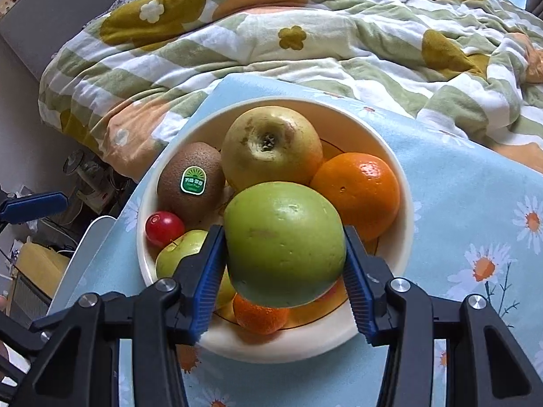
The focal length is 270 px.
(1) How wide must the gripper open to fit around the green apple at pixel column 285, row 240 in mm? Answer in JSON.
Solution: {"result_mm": 43}
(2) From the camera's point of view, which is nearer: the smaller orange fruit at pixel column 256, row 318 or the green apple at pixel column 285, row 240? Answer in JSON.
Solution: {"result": "green apple"}
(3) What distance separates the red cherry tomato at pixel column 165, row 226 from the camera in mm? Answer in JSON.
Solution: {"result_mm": 176}
